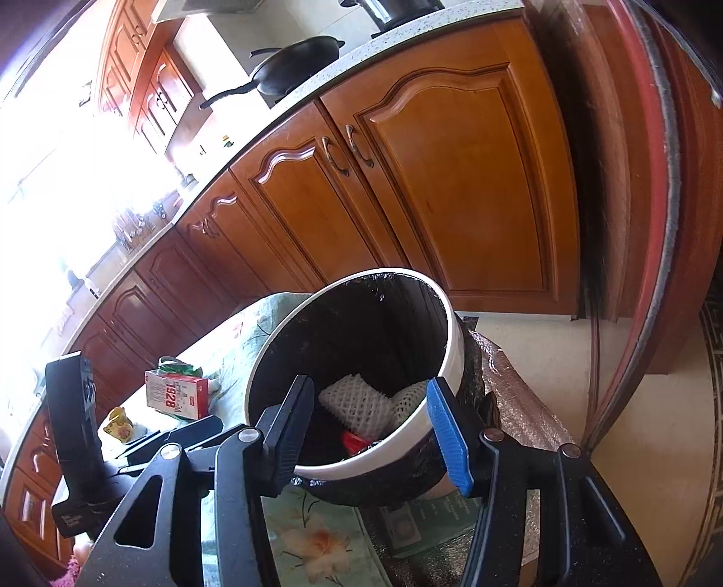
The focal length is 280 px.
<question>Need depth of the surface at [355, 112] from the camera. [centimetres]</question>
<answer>47.1 centimetres, roughly.</answer>
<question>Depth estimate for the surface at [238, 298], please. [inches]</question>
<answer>The depth is 64.2 inches.</answer>
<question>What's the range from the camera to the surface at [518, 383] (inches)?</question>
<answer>Estimated at 16.5 inches.</answer>
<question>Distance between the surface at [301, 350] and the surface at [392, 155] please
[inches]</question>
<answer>Around 17.8 inches, point to point.</answer>
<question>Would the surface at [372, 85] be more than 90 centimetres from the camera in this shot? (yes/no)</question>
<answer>no</answer>
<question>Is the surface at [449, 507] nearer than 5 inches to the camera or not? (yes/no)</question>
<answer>no</answer>
